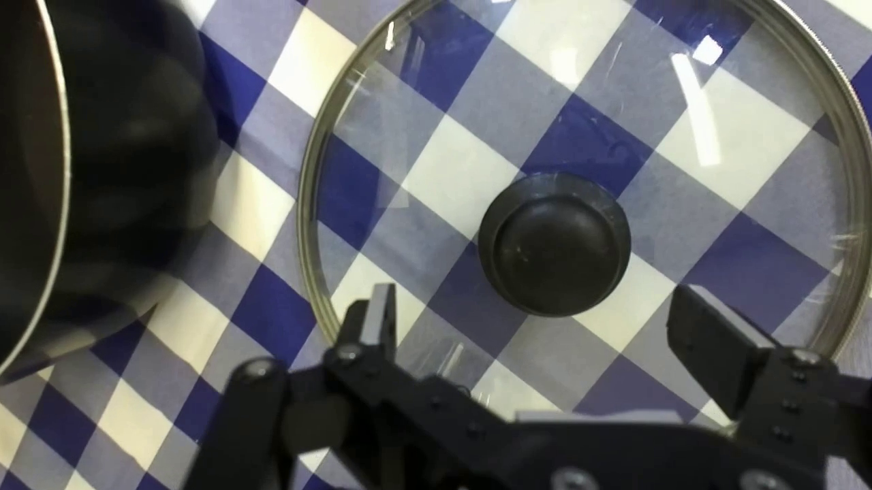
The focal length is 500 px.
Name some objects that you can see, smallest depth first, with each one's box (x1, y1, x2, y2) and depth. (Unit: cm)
black pot: [0, 0, 218, 382], 17.7 cm
glass pot lid: [298, 0, 872, 420], 20.3 cm
blue checkered tablecloth: [0, 0, 872, 490], 22.8 cm

